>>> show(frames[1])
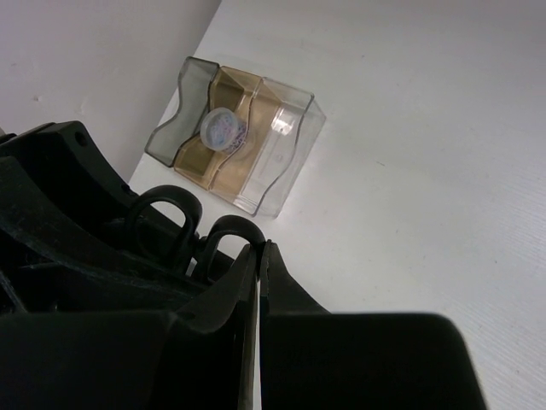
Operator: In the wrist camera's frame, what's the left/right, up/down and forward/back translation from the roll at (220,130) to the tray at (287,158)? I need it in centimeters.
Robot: 9.1 cm right; 3.9 cm down; 0.1 cm back
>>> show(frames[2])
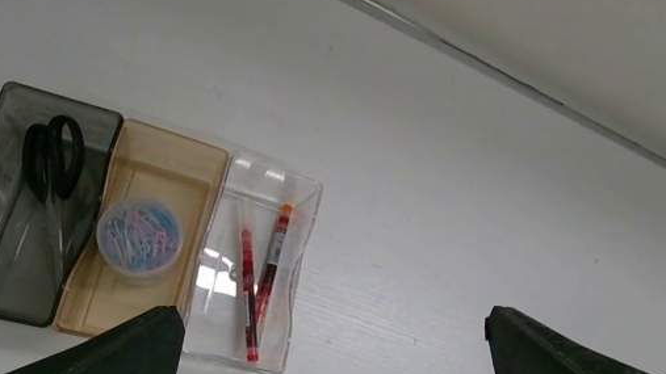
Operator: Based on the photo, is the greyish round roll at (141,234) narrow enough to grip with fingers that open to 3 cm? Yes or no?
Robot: No
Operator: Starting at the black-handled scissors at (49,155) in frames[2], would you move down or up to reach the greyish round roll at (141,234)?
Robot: Down
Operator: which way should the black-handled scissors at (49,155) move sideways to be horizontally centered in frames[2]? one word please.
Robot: Right
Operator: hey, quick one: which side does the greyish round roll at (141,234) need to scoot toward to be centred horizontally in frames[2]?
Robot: Right
